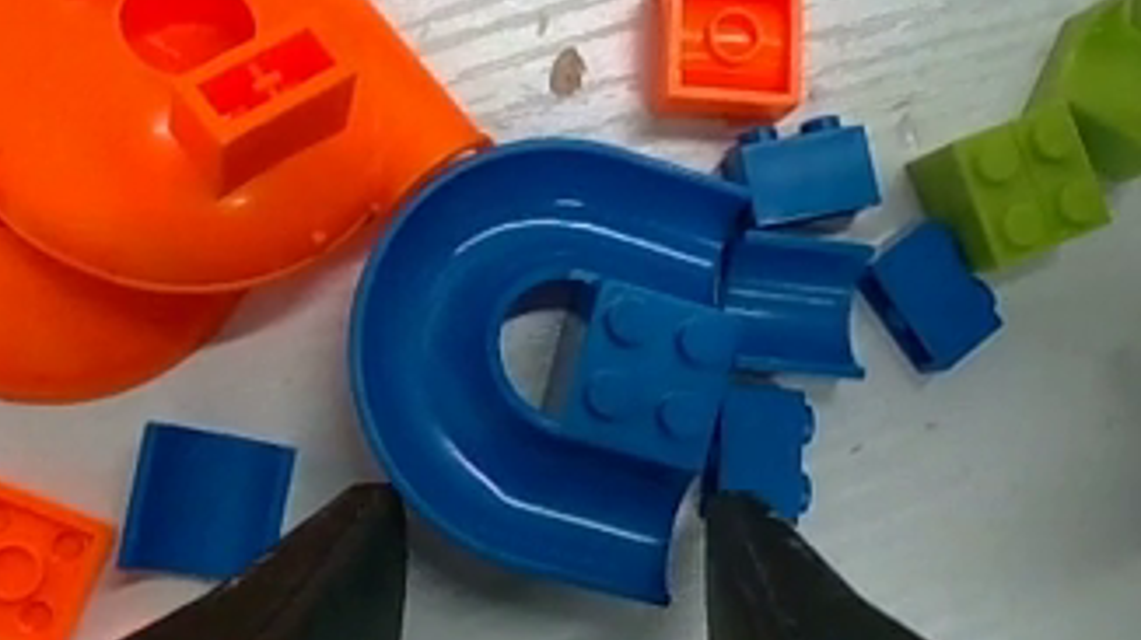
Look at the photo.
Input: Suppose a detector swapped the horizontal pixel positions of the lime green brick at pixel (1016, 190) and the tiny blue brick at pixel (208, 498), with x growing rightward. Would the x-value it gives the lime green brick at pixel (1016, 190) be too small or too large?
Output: too small
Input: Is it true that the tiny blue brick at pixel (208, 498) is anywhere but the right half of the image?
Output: yes
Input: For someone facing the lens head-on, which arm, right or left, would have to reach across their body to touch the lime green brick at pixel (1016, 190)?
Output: right
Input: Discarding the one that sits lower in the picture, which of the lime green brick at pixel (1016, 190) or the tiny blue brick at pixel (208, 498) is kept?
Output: the lime green brick
